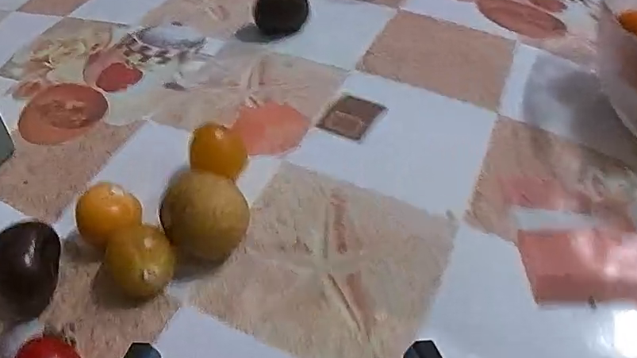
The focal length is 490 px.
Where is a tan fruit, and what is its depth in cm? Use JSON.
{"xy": [201, 209], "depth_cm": 13.7}
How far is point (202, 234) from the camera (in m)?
0.138
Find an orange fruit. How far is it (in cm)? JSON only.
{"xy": [104, 209], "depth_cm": 14.5}
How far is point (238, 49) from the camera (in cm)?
22.3
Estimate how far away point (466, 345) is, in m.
0.127
